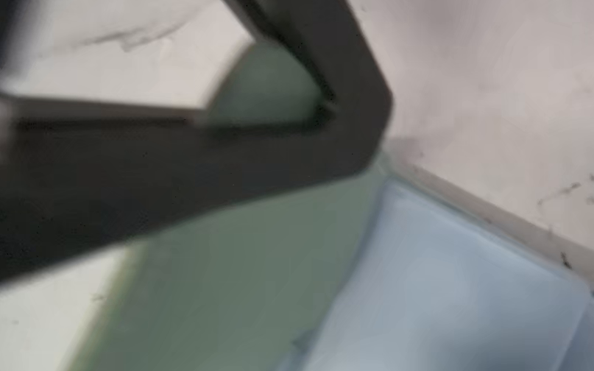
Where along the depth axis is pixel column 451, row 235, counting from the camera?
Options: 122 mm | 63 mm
122 mm
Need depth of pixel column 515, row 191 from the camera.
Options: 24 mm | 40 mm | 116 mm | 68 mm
116 mm
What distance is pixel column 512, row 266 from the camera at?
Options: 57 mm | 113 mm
113 mm
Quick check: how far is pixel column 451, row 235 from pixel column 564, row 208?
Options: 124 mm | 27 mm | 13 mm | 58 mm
27 mm
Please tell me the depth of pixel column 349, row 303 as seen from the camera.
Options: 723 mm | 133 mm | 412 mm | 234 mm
133 mm
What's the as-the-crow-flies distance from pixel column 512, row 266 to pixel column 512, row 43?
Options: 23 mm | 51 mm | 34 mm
51 mm
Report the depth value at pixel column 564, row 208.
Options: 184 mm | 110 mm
110 mm
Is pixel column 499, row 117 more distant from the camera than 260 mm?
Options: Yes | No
No
